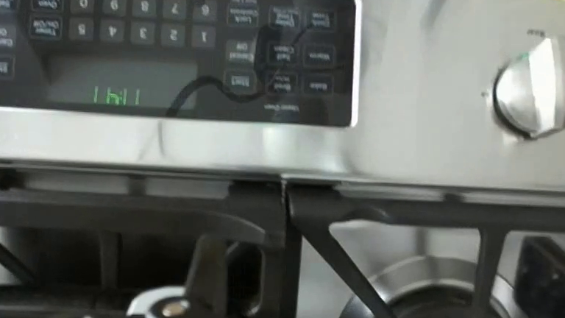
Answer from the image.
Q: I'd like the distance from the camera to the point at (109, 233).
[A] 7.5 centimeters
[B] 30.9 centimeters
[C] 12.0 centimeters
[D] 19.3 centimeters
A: [B]
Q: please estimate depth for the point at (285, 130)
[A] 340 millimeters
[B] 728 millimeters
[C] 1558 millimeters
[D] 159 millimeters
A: [A]
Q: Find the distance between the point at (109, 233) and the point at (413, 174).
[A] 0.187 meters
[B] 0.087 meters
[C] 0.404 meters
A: [A]
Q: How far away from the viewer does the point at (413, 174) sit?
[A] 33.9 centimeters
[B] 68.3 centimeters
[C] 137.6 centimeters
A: [A]
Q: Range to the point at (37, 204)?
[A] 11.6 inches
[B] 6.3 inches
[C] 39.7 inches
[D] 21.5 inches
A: [A]
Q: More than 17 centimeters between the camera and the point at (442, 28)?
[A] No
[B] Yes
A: [B]
